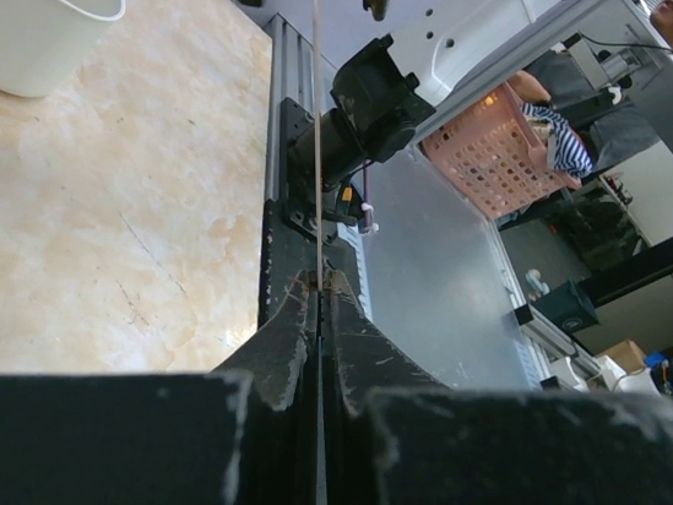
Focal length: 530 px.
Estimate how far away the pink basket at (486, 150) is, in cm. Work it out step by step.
True span ≈ 16.8 cm
Opposite edges: (461, 192), (537, 137)
Span in pixels = sqrt((537 - 461)^2 + (192 - 137)^2) = 94 px
Depth = focal length * true span / span in pixels = 530 * 16.8 / 94 = 94.7 cm
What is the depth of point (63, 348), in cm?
26.2
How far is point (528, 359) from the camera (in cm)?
78.8
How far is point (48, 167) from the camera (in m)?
0.315
